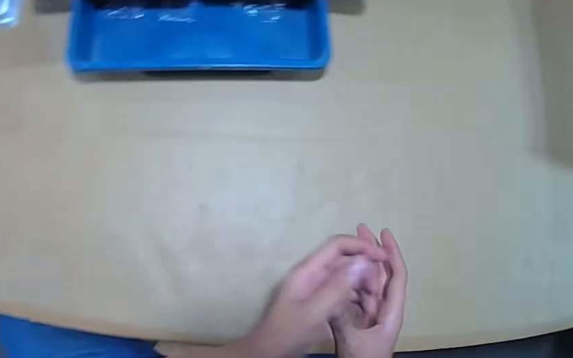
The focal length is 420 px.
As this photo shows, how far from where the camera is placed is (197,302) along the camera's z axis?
20.18 inches

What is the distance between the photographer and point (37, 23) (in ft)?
1.73

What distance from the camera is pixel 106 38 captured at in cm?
52.7

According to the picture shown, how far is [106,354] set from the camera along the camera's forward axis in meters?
0.50

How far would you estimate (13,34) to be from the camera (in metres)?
0.52

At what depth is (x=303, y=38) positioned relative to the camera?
22.11 inches

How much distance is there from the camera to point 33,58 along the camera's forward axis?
51.6cm

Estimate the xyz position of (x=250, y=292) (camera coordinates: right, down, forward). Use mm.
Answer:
(-42, 144, 522)

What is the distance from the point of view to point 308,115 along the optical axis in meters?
0.55

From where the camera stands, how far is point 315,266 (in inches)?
14.58
